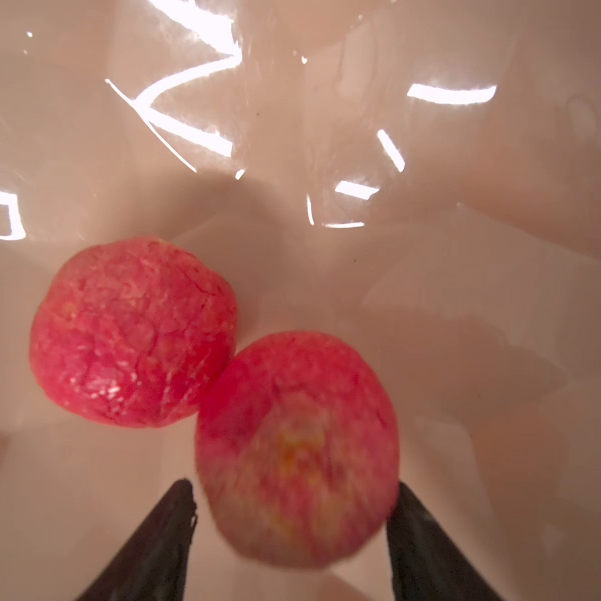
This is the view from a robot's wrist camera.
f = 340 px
Does the peach bowl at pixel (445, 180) lie left or right of the jaws? Reply in plain English. Right, judging by the image.
Homework: given the wrist camera view, must the robot's hand move up or down to point directly at the peach bowl? Reply in plain English. Up, in the camera frame.
how far is the peach bowl in front of gripper along the direction its pointing
Reply in plain English. 1.8 inches in the pointing direction.
